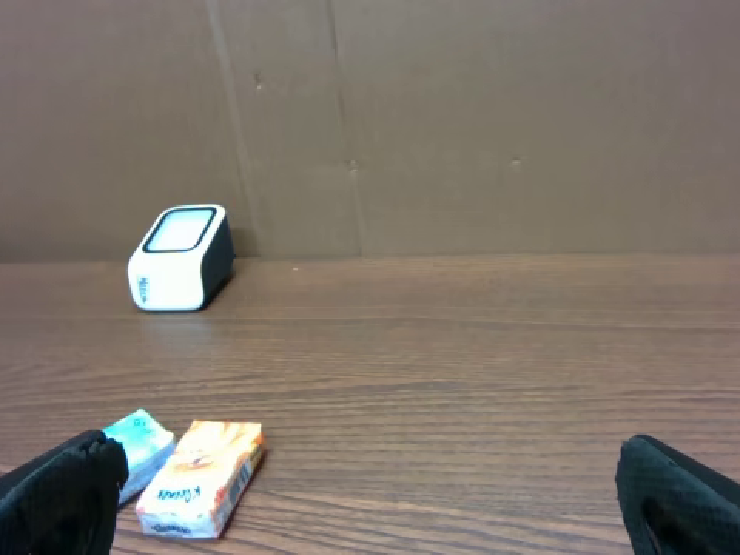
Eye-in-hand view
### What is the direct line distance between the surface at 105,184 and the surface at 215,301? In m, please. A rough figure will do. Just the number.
0.28

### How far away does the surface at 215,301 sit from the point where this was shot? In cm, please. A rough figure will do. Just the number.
59

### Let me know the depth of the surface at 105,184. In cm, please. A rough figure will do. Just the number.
71

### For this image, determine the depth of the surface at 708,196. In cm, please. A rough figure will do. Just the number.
54

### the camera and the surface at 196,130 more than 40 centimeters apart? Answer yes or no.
yes

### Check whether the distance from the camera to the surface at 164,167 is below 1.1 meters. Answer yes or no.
yes

